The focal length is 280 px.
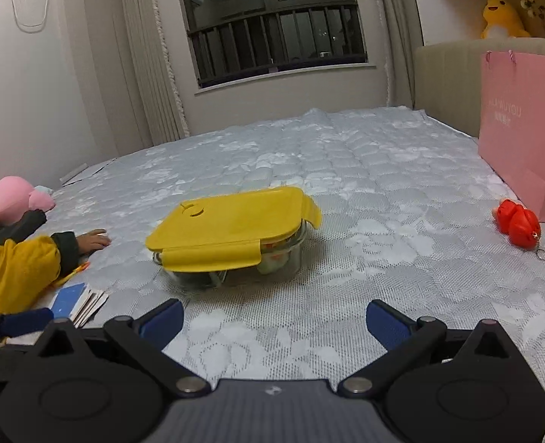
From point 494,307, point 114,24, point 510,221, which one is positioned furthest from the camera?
point 114,24

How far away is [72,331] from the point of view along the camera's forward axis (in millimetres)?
67

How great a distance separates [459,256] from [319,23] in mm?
2233

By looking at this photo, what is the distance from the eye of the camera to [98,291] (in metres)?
0.355

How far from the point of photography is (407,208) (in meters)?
0.407

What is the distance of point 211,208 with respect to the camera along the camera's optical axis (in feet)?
1.282

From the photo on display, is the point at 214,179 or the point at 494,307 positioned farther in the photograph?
the point at 214,179

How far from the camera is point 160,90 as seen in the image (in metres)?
2.012

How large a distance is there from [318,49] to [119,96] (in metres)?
1.589

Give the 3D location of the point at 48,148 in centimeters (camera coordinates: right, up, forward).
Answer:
(-126.9, 43.5, 120.0)

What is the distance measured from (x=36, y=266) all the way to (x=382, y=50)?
2273 millimetres

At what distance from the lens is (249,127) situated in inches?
49.68

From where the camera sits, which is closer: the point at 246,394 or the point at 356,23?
the point at 246,394

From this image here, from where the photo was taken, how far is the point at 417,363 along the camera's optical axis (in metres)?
0.064

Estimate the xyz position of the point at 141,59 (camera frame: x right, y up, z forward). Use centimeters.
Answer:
(-107.6, 135.0, 188.8)

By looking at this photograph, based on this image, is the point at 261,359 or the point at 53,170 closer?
the point at 261,359

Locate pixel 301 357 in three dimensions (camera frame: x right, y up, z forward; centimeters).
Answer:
(2.5, -11.7, 22.3)

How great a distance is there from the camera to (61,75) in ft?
4.048

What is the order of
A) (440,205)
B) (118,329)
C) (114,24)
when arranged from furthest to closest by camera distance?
(114,24)
(440,205)
(118,329)

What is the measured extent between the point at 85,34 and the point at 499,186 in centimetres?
238.7

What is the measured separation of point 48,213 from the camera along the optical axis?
0.848 metres

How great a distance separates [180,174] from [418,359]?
0.826 metres
